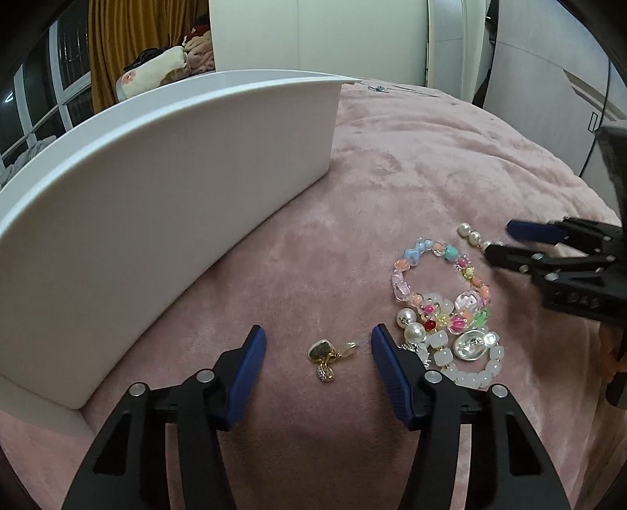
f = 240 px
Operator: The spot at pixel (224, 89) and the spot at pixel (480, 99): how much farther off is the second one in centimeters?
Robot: 106.2 centimetres
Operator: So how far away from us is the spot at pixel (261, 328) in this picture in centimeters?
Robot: 11.1 centimetres
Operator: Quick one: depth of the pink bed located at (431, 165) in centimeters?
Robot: 22.9 centimetres
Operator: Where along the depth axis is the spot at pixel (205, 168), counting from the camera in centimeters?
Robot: 9.3 centimetres
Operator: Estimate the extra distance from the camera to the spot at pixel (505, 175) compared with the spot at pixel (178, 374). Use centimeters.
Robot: 13.1 centimetres
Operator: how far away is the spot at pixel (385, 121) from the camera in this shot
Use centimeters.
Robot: 30.2 centimetres
